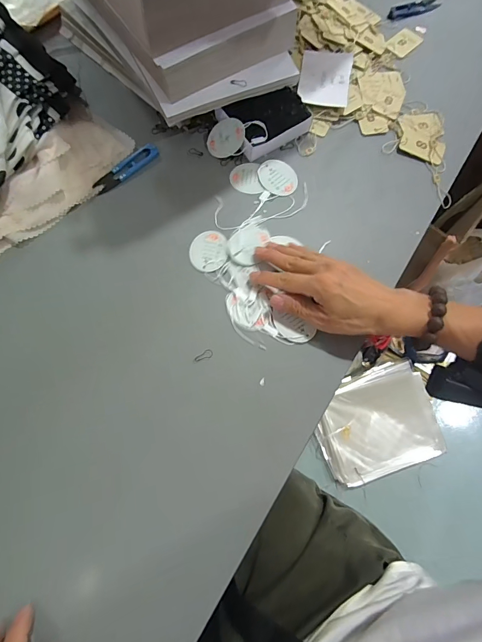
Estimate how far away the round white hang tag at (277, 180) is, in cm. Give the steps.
Opposite edges: (258, 178), (297, 178)
Actual size ≈ 5.5 cm
Size in pixels = 297 - 258 = 39 px
Focal length ≈ 330 px
Depth = focal length × actual size / size in pixels = 330 × 5.5 / 39 = 46.5 cm
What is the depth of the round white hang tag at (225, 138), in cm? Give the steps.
Opposite edges: (226, 117), (226, 158)
Actual size ≈ 5.7 cm
Size in pixels = 158 - 117 = 41 px
Depth = focal length × actual size / size in pixels = 330 × 5.7 / 41 = 45.9 cm
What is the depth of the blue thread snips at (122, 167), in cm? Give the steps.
Opposite edges: (97, 193), (158, 150)
Actual size ≈ 10.2 cm
Size in pixels = √((158 - 97)² + (193 - 150)²) = 75 px
Depth = focal length × actual size / size in pixels = 330 × 10.2 / 75 = 44.9 cm
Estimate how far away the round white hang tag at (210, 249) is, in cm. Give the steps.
Opposite edges: (209, 230), (208, 273)
Actual size ≈ 5.5 cm
Size in pixels = √((209 - 208)² + (273 - 230)²) = 43 px
Depth = focal length × actual size / size in pixels = 330 × 5.5 / 43 = 42.2 cm
